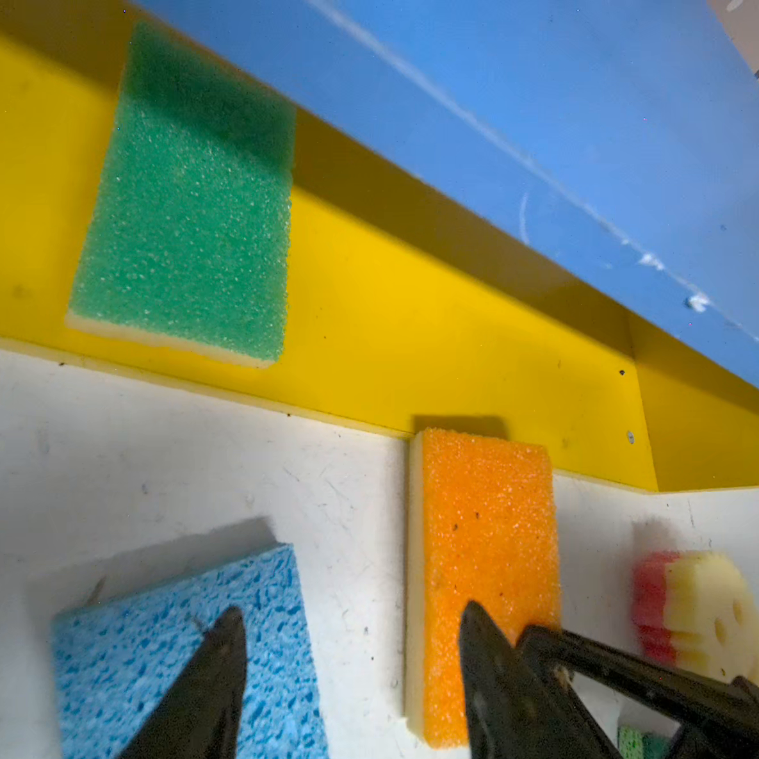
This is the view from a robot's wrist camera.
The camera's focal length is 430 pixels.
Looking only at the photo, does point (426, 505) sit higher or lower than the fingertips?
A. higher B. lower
A. higher

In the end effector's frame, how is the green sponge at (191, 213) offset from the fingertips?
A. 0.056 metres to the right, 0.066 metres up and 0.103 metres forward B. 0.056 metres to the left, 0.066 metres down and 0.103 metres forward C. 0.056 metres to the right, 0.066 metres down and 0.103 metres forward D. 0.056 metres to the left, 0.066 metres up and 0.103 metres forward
D. 0.056 metres to the left, 0.066 metres up and 0.103 metres forward

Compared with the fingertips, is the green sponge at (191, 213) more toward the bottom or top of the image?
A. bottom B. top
B. top

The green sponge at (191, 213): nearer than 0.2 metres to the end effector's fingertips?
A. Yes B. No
A. Yes

